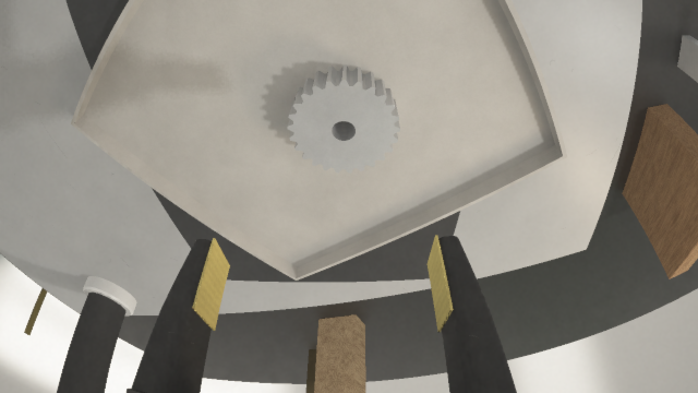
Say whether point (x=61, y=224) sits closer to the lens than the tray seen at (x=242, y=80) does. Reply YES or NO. NO
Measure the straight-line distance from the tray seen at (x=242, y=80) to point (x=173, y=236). 0.185 metres
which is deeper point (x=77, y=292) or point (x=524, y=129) point (x=77, y=292)
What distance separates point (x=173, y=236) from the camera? 0.271 metres
